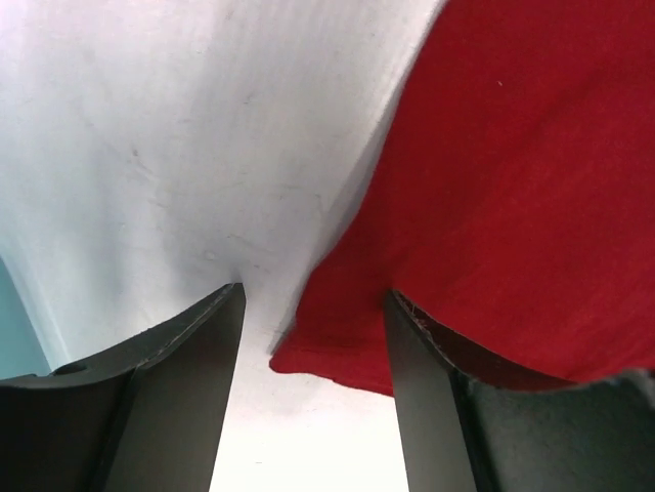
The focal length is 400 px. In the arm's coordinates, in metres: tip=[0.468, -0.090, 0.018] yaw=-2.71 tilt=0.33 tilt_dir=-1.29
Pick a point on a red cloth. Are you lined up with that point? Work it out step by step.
Red cloth: pixel (508, 210)
Going straight down, the gripper lands at: (311, 290)
Gap right in the picture ≈ 0.068 m
Gap up in the picture ≈ 0.033 m
Picture right, in the arm's axes = (cos(yaw), sin(yaw)) = (cos(-2.71), sin(-2.71)) = (-0.908, -0.418)
Picture up, in the arm's axes = (-sin(yaw), cos(yaw)) = (0.418, -0.908)
Move = gap right × picture right + gap up × picture up = 0.068 × (-0.908, -0.418) + 0.033 × (0.418, -0.908) = (-0.048, -0.058) m
New position = tip + move = (0.468, -0.090) + (-0.048, -0.058) = (0.420, -0.148) m
Length of the move = √((-0.048)² + (-0.058)²) = 0.075 m
Lined up (within 0.02 m)? 0.075 ≥ 0.02, so no
